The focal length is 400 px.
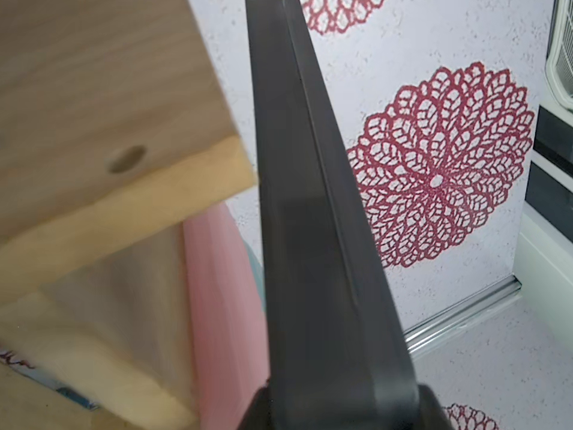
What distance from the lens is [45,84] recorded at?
11.8cm

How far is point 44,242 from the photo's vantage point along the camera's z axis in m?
0.08

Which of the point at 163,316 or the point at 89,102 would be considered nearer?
the point at 89,102

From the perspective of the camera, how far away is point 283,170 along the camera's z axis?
0.338 feet

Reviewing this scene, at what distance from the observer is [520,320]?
0.84 meters

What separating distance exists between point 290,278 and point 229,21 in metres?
0.38

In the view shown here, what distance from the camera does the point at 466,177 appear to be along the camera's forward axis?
24.35 inches

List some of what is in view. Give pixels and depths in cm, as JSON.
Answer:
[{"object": "black pencil case", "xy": [316, 227], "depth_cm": 9.0}]

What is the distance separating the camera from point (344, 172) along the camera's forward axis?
100 millimetres

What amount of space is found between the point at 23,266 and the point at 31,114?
0.04 meters

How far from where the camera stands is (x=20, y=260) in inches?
3.35

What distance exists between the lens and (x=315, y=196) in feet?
0.31

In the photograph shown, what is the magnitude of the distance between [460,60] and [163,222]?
19.56 inches

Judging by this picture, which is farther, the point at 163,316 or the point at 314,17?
the point at 314,17

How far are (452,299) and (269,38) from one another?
2.727 ft

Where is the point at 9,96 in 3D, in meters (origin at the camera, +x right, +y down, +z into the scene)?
(-0.071, -0.030, 0.118)

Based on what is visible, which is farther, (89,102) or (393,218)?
(393,218)

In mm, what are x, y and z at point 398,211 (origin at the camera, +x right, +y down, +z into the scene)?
(180, -6, 629)
